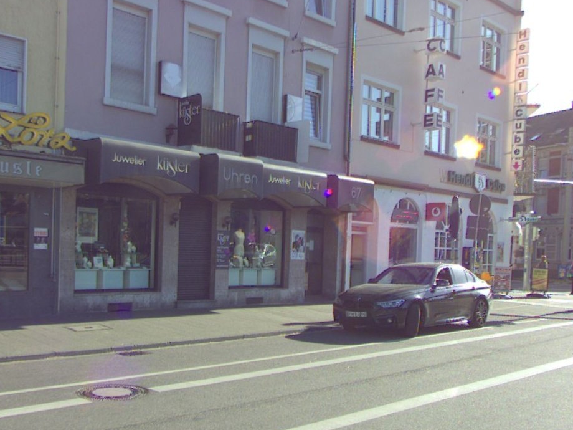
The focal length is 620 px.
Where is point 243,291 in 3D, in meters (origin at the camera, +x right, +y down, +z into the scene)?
(-1.18, 2.01, 16.81)

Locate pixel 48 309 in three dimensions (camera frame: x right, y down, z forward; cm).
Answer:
(-506, 191, 1252)

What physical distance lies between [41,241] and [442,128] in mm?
16830

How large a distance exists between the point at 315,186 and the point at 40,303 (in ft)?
26.3

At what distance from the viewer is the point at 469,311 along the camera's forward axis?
14.3 meters

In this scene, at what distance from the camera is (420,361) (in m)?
9.38

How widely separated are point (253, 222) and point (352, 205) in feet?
11.4

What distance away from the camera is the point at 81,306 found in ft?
43.1

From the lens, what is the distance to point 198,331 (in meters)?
11.7

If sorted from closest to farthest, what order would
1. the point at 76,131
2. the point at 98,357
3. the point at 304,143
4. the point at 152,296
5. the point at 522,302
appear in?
the point at 98,357, the point at 76,131, the point at 152,296, the point at 304,143, the point at 522,302

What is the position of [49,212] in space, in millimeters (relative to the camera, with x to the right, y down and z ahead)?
(-5011, -78, 12573)

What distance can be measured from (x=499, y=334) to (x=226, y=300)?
6765 mm

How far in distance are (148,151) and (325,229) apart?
8495 millimetres

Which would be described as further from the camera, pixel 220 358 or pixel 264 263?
pixel 264 263

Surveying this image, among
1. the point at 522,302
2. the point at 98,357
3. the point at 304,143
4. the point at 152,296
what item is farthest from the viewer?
the point at 522,302

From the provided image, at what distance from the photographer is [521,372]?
8.71 meters

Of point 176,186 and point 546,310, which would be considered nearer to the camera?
point 176,186

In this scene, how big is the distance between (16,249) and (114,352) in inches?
178

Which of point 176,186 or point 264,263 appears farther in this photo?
point 264,263

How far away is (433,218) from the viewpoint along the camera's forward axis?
2402cm

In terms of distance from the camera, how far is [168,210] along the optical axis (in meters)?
15.0

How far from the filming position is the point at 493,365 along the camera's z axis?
9.20 meters

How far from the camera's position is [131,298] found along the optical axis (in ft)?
46.3
